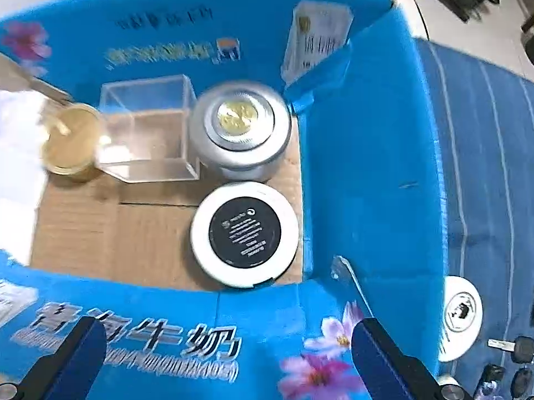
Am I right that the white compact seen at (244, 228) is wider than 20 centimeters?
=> no
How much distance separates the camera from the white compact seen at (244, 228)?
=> roughly 23.7 centimeters
